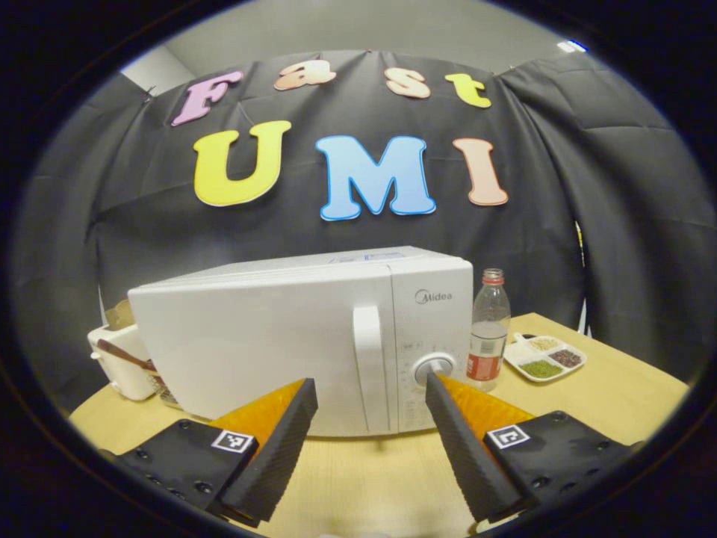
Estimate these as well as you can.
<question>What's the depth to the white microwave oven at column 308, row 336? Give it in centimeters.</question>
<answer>21.1 centimetres or so.</answer>
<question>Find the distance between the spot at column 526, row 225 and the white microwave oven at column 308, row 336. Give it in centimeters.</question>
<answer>It's about 81.7 centimetres.</answer>
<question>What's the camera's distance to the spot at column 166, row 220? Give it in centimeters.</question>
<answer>54.2 centimetres from the camera.</answer>
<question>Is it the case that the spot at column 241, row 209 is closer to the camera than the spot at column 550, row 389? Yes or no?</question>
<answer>no</answer>
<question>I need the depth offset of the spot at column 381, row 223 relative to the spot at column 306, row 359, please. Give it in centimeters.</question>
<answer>Looks like 43.3 centimetres.</answer>
